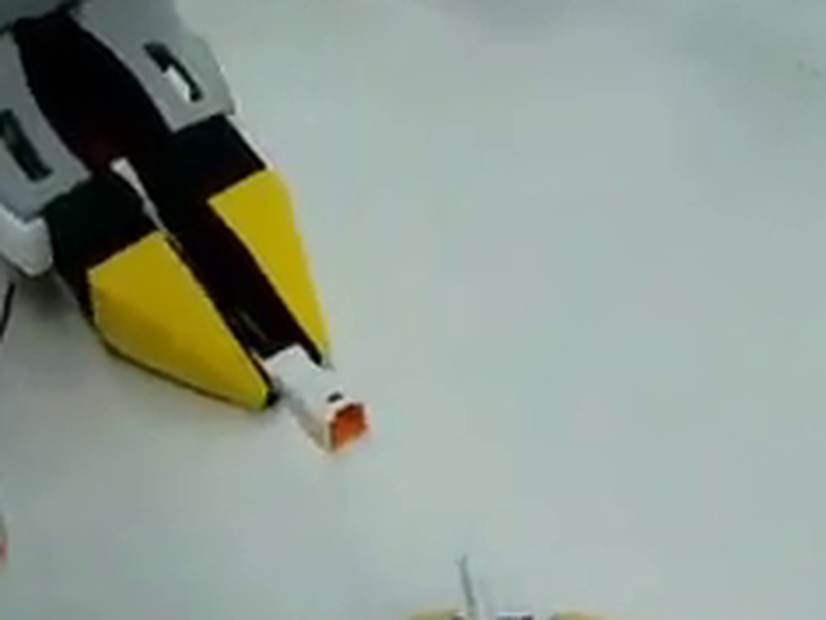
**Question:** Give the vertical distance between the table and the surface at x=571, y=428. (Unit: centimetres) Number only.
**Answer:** 0.0

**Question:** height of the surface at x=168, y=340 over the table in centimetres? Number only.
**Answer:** 2.1

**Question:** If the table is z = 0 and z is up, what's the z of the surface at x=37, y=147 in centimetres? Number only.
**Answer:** 5.6

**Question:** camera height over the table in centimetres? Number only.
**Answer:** 12.9

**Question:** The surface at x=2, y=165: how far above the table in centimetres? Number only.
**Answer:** 5.5

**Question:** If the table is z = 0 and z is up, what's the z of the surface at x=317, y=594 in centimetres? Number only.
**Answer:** 0.0

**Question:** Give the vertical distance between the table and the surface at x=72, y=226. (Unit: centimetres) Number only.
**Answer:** 4.3

